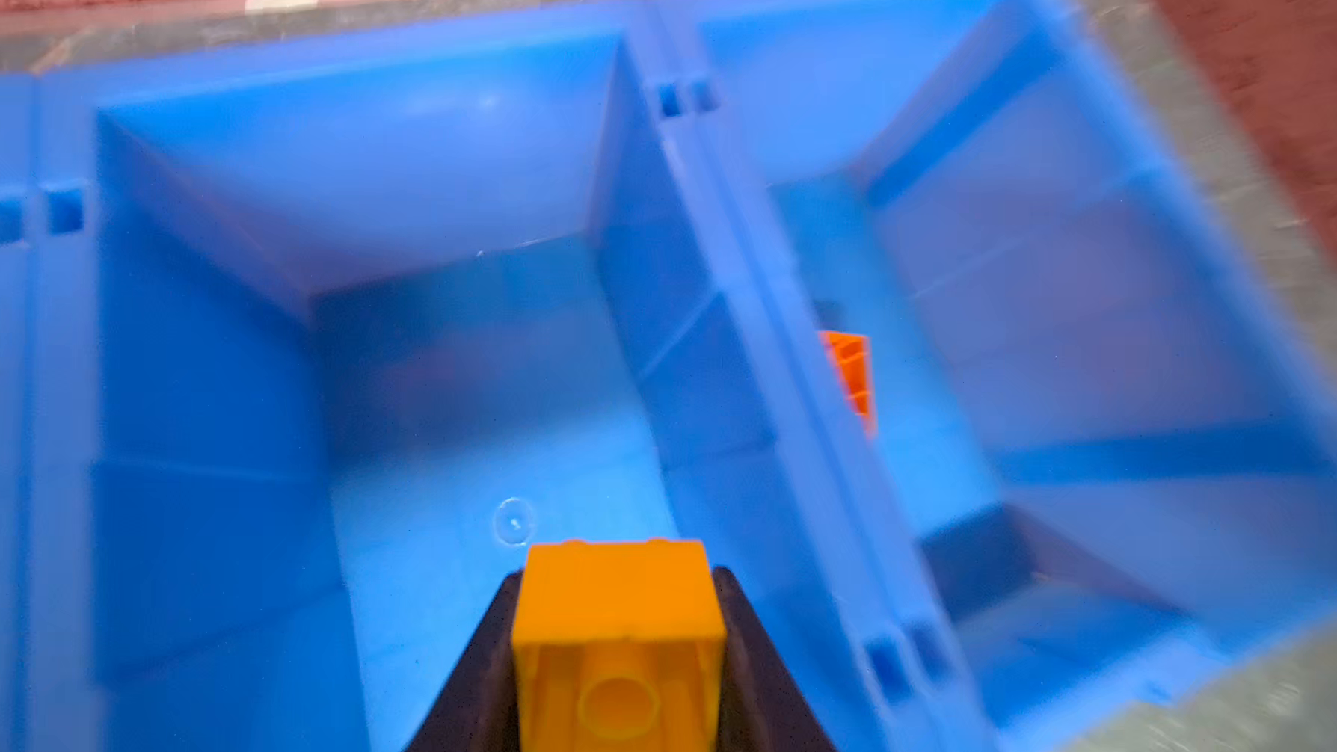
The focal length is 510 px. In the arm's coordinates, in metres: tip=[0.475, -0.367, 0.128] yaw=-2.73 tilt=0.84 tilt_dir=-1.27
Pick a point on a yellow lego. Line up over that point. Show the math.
Yellow lego: pixel (619, 634)
Spot straight below the gripper: (612, 602)
Error right in the picture ≈ -0.001 m
Error up in the picture ≈ -0.001 m
Picture right, in the arm's axes = (cos(yaw), sin(yaw)) = (cos(-2.73), sin(-2.73)) = (-0.916, -0.400)
Picture up, in the arm's axes = (-sin(yaw), cos(yaw)) = (0.400, -0.916)
Move = error right × picture right + error up × picture up = -0.001 × (-0.916, -0.400) + (-0.001) × (0.400, -0.916) = (0.001, 0.001) m
New position = tip + move = (0.475, -0.367) + (0.001, 0.001) = (0.476, -0.366) m
Length of the move = √(0.001² + 0.001²) = 0.001 m
Lined up before moving (within 0.02 m)? 0.001 < 0.02, so yes
